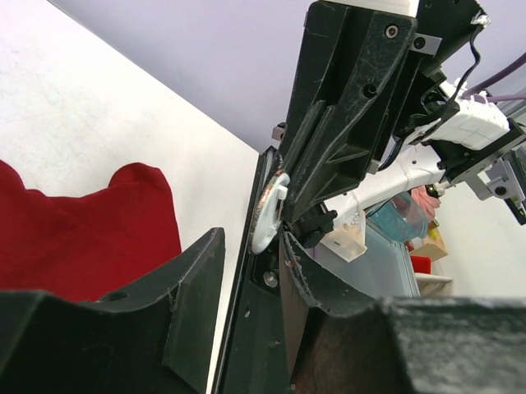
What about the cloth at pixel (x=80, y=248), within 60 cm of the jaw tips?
yep
